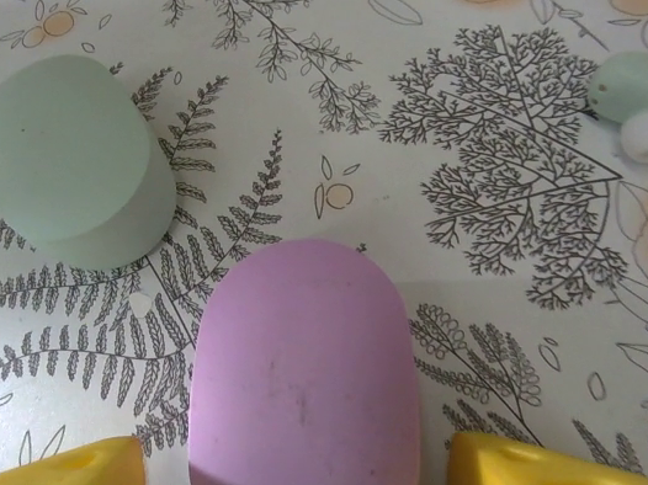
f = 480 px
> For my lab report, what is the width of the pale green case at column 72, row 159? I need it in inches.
approx. 1.5 inches
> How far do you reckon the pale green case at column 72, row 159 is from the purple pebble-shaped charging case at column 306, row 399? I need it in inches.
approx. 3.1 inches
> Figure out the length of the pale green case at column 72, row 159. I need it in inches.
approx. 2.3 inches
